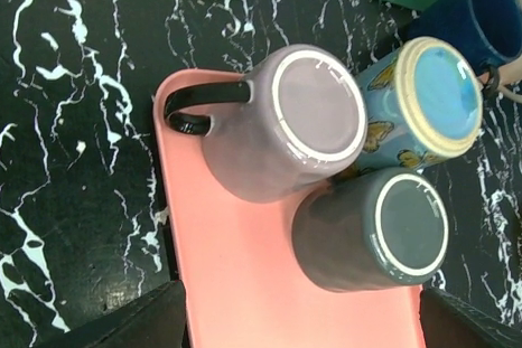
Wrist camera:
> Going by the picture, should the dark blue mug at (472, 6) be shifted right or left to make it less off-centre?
left
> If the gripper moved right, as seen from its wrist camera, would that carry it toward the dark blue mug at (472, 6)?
yes
